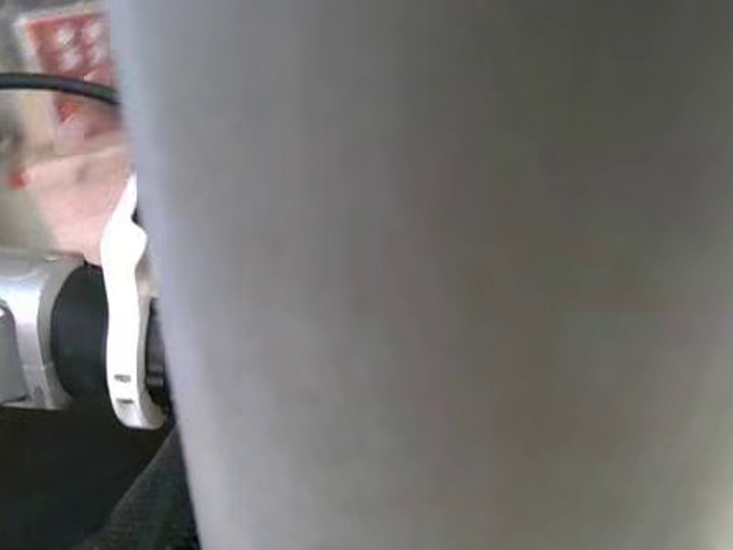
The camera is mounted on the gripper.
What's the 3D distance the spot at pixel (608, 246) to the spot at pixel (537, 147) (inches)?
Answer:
Approx. 0.3 inches.
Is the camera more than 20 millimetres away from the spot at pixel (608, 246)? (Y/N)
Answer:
Y.
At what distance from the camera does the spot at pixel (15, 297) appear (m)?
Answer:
Approx. 0.225 metres.
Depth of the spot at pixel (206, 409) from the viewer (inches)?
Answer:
Approx. 2.3 inches.
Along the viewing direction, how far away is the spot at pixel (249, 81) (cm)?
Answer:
Approx. 4.5 centimetres.
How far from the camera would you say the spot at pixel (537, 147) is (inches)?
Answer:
Approx. 1.7 inches.
